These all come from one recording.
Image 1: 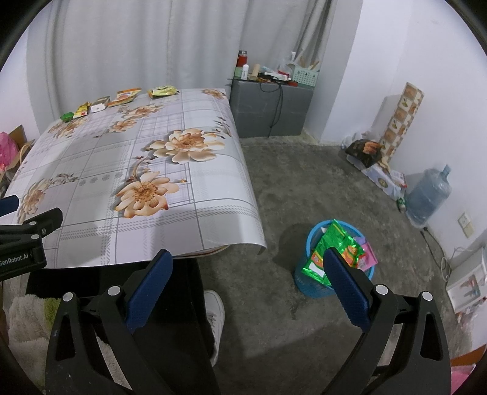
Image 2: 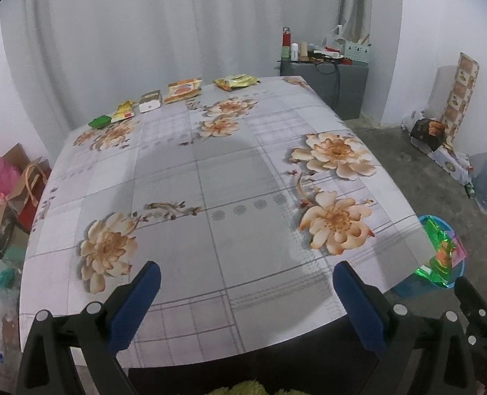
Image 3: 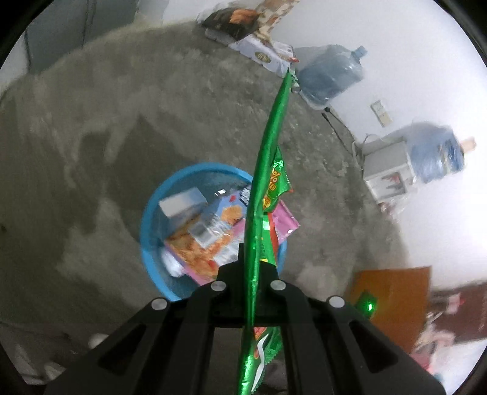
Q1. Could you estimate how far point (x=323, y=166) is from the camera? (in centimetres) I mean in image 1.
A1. 114.2 cm.

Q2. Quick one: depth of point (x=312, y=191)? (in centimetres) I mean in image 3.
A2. 77.1 cm.

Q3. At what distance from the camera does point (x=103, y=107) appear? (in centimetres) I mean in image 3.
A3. 39.3 cm.

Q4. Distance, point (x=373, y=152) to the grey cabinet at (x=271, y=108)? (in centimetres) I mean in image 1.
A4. 77.1 cm.

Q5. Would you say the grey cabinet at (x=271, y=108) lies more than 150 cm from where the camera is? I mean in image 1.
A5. No.

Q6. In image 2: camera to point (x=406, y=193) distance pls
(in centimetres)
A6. 83.2 cm.

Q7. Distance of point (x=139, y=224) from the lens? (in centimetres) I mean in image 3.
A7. 41.2 cm.

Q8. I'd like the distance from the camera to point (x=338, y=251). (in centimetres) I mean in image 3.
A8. 79.2 cm.

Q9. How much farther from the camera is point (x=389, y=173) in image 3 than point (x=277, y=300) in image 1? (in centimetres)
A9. 38.1 cm.

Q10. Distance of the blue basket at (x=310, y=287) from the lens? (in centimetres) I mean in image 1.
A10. 52.7 cm.

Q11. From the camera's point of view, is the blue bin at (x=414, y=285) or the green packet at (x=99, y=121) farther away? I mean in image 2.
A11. The blue bin.

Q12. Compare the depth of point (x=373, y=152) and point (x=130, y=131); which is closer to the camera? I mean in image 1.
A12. Point (x=130, y=131).

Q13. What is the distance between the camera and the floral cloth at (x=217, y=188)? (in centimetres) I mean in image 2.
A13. 26.9 cm.

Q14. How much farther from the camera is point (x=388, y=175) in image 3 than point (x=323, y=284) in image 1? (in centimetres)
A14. 51.6 cm.

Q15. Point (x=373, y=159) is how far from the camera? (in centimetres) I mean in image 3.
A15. 108.8 cm.

